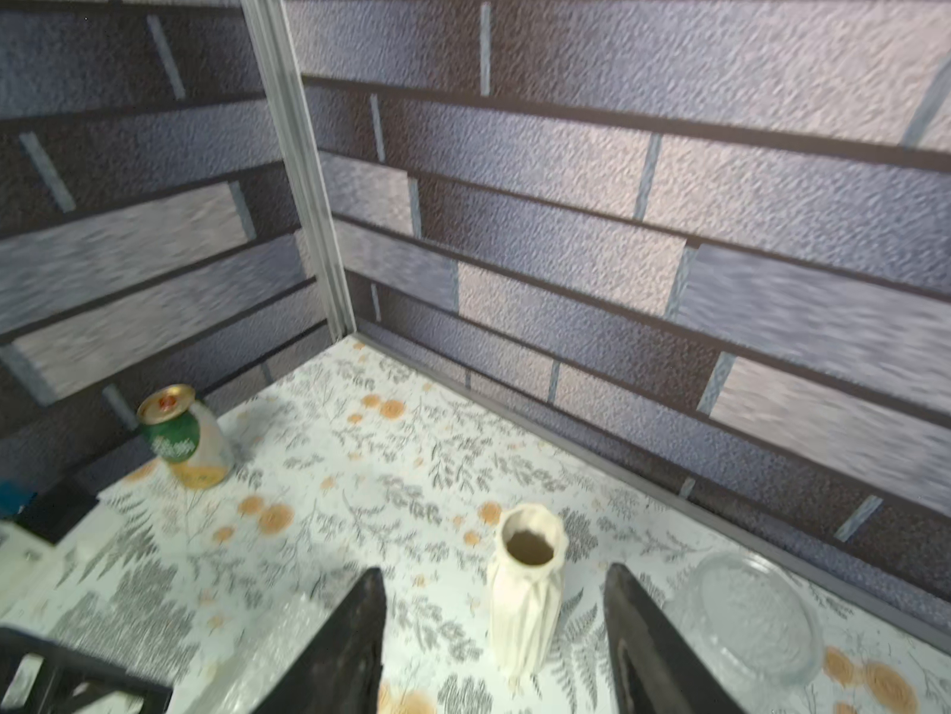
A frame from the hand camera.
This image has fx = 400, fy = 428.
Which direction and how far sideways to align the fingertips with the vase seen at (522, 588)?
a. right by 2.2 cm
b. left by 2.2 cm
a. right by 2.2 cm
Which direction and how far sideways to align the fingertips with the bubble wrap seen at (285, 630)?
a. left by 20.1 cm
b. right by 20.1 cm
a. left by 20.1 cm
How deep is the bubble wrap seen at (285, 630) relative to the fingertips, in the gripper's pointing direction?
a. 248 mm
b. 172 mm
b. 172 mm
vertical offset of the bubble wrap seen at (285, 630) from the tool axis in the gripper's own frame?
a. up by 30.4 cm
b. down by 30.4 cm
b. down by 30.4 cm
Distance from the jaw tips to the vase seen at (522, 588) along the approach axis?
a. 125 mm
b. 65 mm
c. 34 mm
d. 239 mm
a. 125 mm
